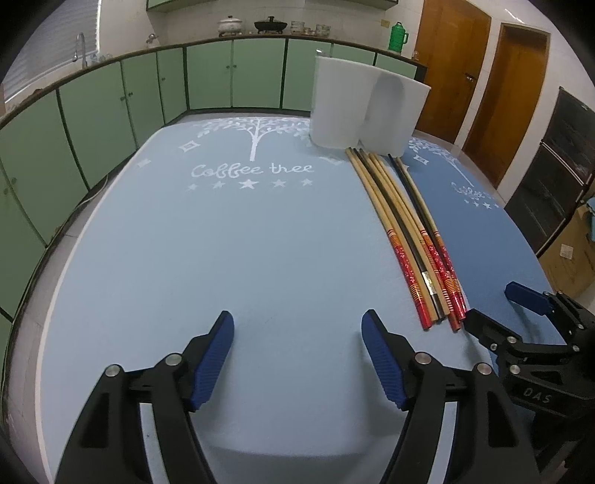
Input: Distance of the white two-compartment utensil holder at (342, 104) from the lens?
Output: Roughly 0.228 m.
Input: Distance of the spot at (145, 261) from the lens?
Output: Roughly 0.143 m.
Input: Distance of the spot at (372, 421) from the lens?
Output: Roughly 0.095 m.
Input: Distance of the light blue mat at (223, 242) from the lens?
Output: Roughly 0.162 m.
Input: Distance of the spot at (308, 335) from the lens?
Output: Roughly 0.126 m.
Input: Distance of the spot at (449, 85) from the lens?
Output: Roughly 1.610 m.
